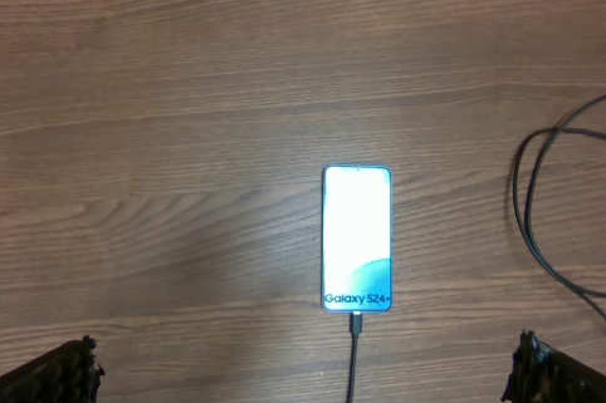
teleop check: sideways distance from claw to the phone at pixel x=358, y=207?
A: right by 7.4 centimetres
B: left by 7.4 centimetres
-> A: right by 7.4 centimetres
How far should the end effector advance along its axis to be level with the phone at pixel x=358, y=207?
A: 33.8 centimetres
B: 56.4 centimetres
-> A: 33.8 centimetres
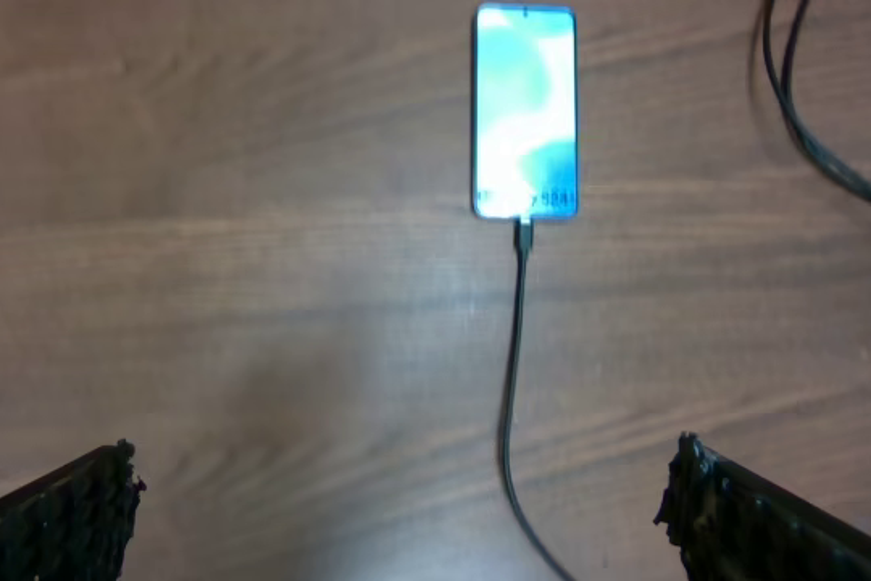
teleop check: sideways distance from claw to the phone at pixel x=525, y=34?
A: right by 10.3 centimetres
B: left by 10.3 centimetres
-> A: right by 10.3 centimetres
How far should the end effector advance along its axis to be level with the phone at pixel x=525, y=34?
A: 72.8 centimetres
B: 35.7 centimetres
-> B: 35.7 centimetres
